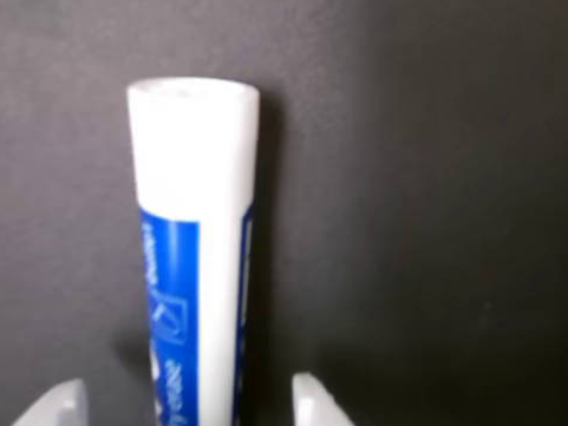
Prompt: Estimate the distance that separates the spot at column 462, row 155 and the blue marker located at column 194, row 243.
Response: 5.1 centimeters

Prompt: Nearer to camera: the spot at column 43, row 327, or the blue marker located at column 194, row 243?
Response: the blue marker located at column 194, row 243

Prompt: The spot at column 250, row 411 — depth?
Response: 10.0 centimeters

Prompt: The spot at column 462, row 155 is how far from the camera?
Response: 7.6 centimeters

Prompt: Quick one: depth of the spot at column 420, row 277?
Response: 8.7 centimeters

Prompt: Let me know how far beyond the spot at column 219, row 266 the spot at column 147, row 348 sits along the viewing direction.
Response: 2.7 centimeters

